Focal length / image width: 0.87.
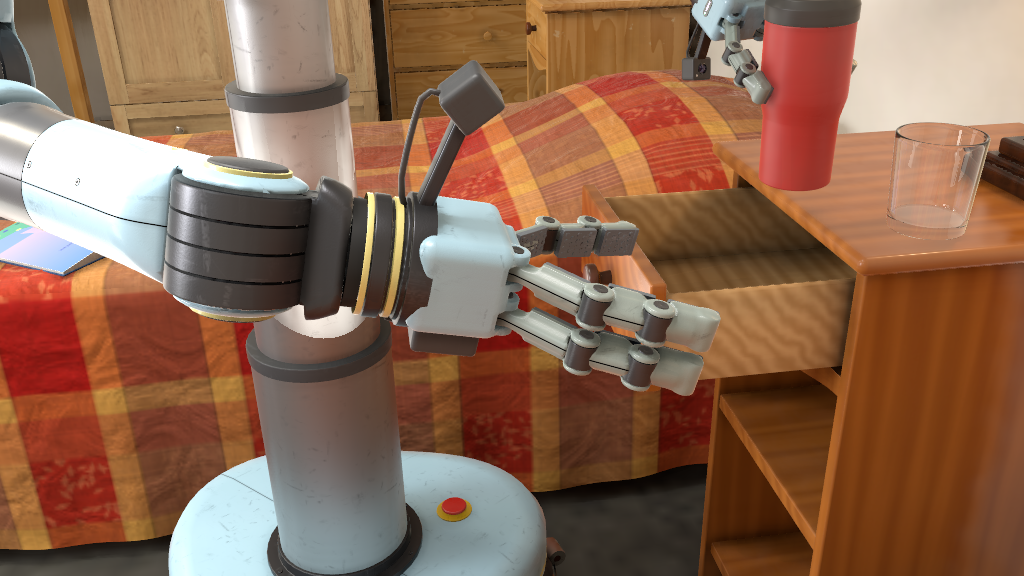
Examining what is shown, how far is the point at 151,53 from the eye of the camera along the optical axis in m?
3.209

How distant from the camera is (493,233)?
0.454 m

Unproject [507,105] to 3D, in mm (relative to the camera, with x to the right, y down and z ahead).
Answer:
(-11, -434, 2138)

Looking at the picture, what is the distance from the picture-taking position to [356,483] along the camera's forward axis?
1032 millimetres

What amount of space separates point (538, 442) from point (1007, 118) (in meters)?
0.870

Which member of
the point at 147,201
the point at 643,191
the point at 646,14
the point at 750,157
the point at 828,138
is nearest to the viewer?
the point at 147,201

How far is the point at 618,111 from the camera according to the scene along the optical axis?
1.699m

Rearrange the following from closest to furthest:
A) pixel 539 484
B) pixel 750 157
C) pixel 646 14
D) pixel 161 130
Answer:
pixel 750 157, pixel 539 484, pixel 646 14, pixel 161 130

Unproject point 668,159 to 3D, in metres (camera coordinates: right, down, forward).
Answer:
(0.264, -0.217, 1.515)

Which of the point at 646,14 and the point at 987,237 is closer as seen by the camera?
the point at 987,237

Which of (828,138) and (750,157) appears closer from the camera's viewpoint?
(828,138)

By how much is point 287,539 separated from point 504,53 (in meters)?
2.723

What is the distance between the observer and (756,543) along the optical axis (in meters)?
1.370

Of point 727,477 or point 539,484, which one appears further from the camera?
point 539,484

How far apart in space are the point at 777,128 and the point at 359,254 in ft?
1.728

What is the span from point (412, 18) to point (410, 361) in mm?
2262

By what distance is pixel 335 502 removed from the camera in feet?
3.389

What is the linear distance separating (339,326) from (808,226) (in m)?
0.494

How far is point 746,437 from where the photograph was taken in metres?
1.173

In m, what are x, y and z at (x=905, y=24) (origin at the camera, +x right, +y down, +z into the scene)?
(0.644, -0.432, 1.471)

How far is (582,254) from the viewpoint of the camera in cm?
53.8

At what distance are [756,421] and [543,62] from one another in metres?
1.465

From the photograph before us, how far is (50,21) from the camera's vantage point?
363.3 cm
